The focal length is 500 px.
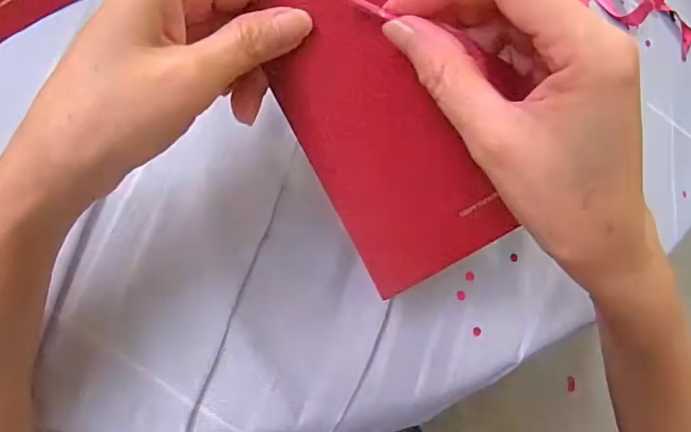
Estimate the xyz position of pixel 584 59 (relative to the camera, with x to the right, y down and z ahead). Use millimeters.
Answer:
(67, -45, 125)

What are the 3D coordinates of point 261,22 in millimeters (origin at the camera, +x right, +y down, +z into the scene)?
(-29, -67, 162)

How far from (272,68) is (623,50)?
12.5cm

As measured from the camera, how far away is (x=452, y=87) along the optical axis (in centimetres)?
15.2

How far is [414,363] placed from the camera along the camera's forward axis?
0.806 feet

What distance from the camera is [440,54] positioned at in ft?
0.498

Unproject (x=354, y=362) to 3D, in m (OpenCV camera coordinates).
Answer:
(0.004, 0.072, 0.238)

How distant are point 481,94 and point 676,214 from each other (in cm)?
28.2

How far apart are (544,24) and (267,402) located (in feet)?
0.643

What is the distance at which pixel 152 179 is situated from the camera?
24.3 cm

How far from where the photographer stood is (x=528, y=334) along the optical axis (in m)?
0.266

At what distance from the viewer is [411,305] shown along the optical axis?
254mm

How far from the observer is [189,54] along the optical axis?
14.0 cm

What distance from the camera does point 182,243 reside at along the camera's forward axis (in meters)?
0.235

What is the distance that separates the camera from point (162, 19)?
139 mm
